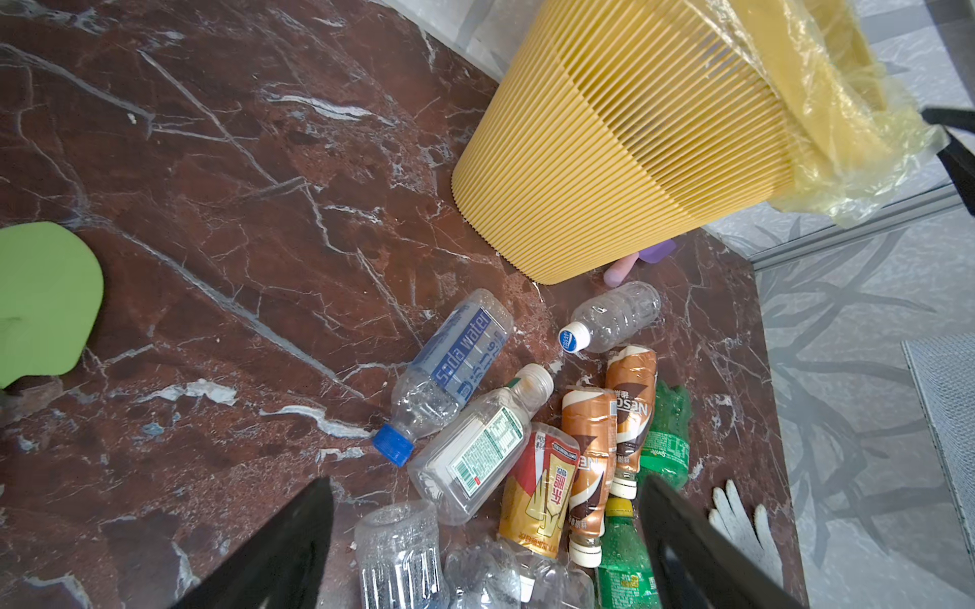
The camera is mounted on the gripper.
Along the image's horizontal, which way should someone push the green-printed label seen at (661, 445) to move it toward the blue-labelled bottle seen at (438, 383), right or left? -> left
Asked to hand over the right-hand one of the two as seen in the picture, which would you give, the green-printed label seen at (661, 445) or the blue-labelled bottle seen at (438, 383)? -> the green-printed label
